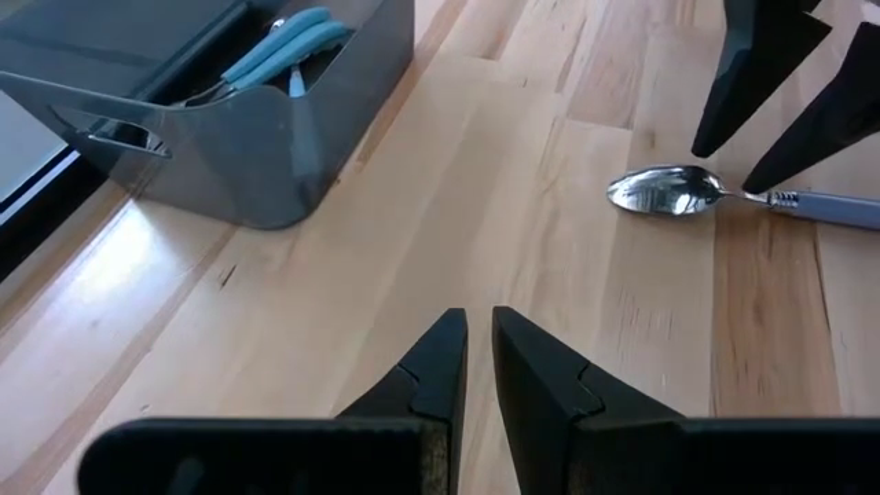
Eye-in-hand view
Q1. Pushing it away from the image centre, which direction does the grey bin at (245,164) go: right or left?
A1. left

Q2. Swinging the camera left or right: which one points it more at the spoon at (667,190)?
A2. right

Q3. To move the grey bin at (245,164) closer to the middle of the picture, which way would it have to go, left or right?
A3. right

